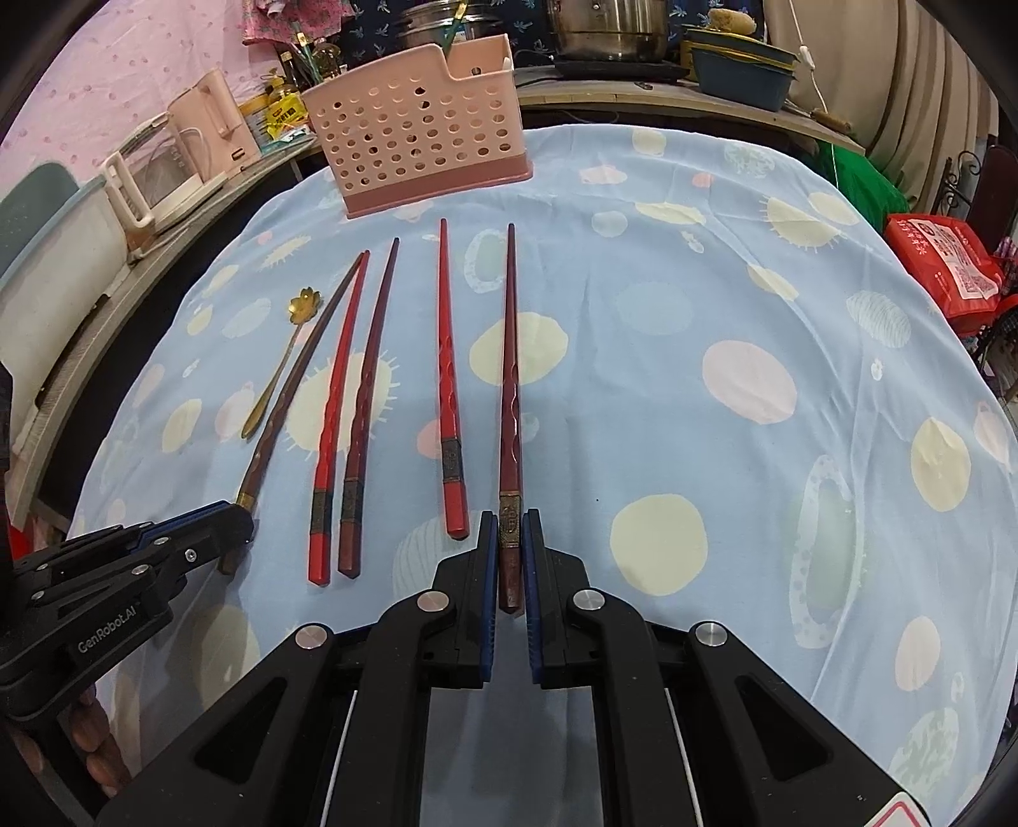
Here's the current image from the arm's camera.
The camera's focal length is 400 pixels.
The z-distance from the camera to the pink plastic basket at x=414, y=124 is 253 mm.
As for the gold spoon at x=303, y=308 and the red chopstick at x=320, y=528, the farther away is the gold spoon.
